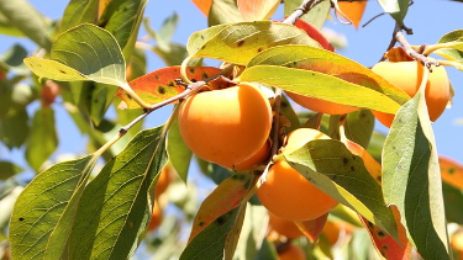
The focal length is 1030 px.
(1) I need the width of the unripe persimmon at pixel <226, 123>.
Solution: About 63 millimeters.
